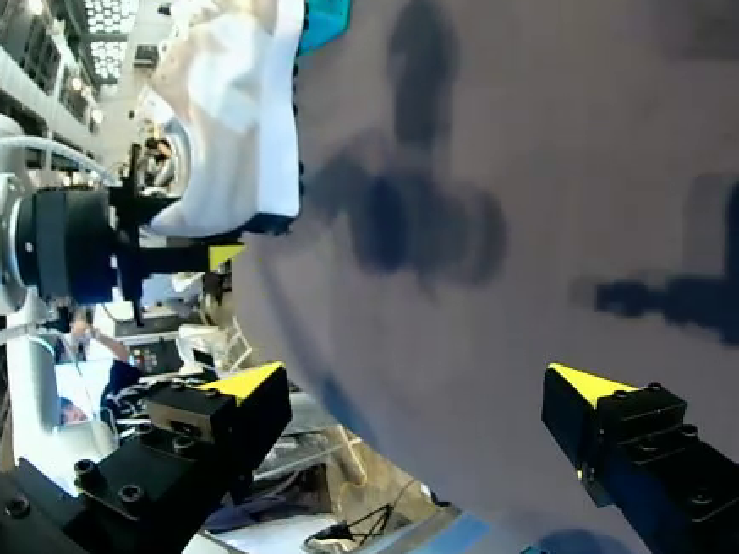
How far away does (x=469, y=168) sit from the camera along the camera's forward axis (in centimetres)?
31.4

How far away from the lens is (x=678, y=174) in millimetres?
166

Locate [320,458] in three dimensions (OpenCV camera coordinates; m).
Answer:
(-0.391, 1.332, 2.359)

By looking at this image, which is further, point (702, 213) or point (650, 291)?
point (650, 291)

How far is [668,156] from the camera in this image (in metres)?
0.170

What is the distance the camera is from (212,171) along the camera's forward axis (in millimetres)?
224

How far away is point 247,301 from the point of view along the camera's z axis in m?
0.916

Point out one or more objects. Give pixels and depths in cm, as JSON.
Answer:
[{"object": "shoe", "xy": [239, 80], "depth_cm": 21.4}]

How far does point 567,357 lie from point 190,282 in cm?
296.3

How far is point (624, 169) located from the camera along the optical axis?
0.200 m

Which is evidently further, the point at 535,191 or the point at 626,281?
the point at 535,191

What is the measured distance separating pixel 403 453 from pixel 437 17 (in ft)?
1.819

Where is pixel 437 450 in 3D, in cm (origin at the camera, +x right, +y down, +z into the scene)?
(7.7, 21.8, 40.1)

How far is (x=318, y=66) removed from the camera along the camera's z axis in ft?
1.684

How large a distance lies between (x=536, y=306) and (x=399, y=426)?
26.9 centimetres

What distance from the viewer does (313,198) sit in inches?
21.84

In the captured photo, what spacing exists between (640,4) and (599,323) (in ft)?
0.857

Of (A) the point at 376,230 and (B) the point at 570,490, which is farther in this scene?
(A) the point at 376,230
